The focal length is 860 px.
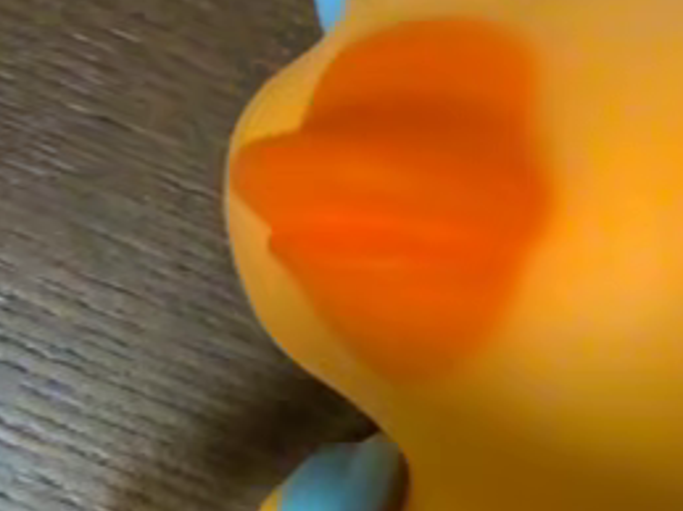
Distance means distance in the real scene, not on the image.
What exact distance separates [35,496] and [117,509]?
0.035 feet

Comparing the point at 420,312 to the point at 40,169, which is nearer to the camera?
the point at 420,312

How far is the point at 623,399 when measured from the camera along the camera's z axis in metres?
0.062

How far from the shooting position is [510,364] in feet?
0.207

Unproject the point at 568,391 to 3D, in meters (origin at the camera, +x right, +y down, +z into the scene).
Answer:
(0.017, 0.010, 0.063)

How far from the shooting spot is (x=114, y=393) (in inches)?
4.11

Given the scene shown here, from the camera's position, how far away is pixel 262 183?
0.226 ft

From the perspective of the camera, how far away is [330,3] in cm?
9.0

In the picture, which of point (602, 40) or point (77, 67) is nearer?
point (602, 40)

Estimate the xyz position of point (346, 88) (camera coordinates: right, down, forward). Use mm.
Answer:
(1, -13, 69)

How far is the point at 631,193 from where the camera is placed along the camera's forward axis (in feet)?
0.199

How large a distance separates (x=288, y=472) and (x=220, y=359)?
0.052ft

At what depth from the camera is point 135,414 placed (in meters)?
0.104

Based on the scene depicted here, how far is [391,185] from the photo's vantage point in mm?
64

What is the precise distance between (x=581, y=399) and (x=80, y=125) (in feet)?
0.218

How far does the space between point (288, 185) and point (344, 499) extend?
1.38 inches

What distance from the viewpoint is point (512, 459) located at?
66 mm

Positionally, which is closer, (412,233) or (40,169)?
(412,233)

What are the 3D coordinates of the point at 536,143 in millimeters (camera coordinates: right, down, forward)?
(14, -8, 63)

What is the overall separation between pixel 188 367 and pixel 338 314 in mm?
41

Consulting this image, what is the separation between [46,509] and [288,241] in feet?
0.203
